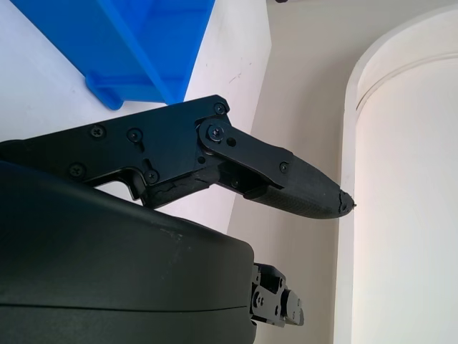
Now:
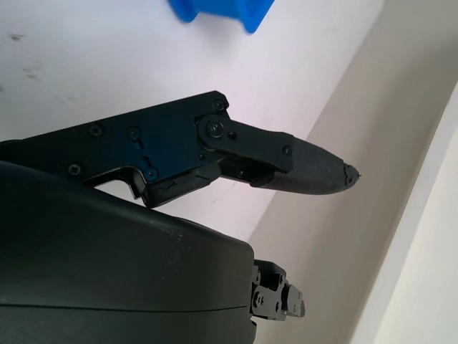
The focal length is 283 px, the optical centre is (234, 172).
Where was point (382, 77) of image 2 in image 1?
[295, 107]
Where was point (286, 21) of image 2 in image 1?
[206, 84]
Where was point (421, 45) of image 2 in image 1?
[316, 76]
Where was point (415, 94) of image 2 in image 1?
[324, 116]
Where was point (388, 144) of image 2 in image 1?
[317, 162]
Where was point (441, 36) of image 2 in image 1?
[328, 67]
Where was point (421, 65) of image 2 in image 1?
[321, 92]
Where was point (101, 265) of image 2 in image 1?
on the gripper
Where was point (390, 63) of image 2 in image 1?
[297, 95]
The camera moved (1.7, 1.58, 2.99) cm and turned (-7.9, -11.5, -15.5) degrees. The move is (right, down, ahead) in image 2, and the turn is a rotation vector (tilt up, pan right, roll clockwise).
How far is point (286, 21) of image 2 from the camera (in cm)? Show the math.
Match in image 1: (206, 84)
Lens distortion: small
With the camera's turn undone = (206, 84) rotated by (7.9, 11.5, 15.5) degrees = (294, 42)
Parallax in y = 42 - 21 = 21 px
Pixels from centre = 42 - 172 = -130 px
Depth = (focal length · move down - pixels from centre · move ahead) / parallax = (283 · 1.58 - (-130) · 2.99) / 21 = (447.14 - (-388.7)) / 21 = 835.84 / 21 = 39.8 cm
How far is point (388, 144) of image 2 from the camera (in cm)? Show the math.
Match in image 1: (317, 162)
Lens distortion: small
With the camera's turn undone = (317, 162) rotated by (7.9, 11.5, 15.5) degrees = (389, 153)
Parallax in y = 153 - 144 = 9 px, too small to triangulate
Estimated depth ≈ 54.1 cm
